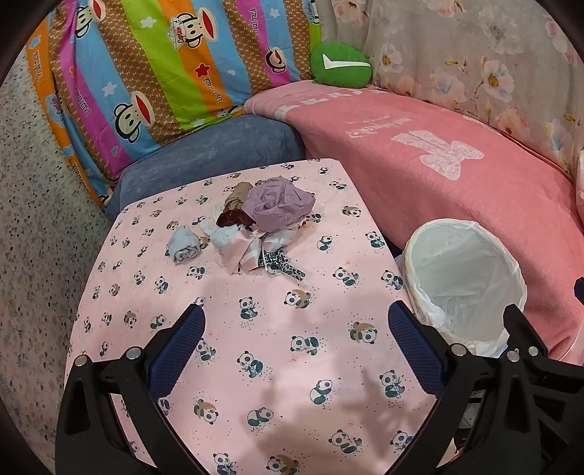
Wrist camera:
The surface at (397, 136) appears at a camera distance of 52 cm.
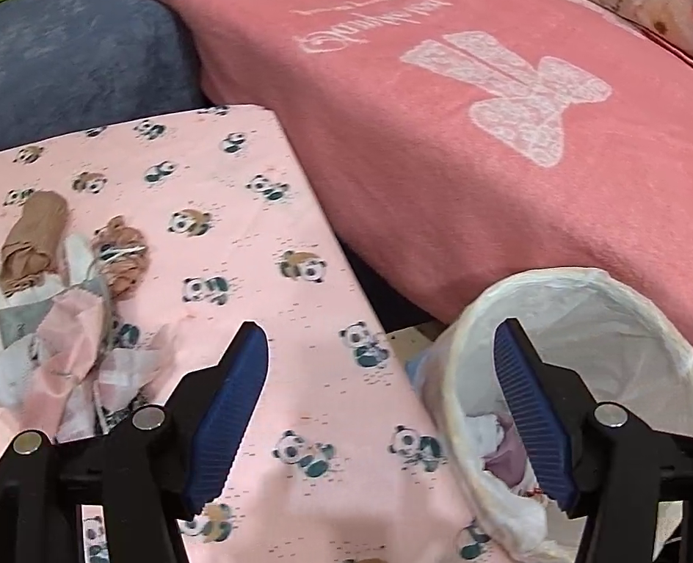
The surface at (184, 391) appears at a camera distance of 9 cm.
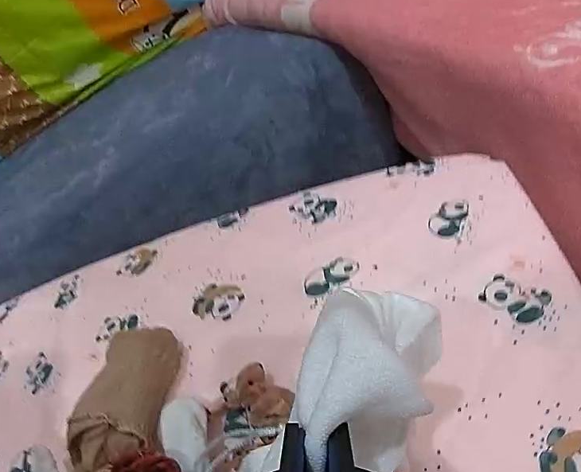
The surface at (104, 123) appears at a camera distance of 70 cm.
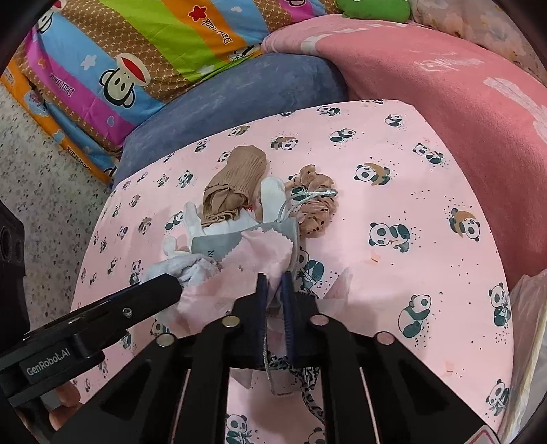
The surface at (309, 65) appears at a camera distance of 43 cm.
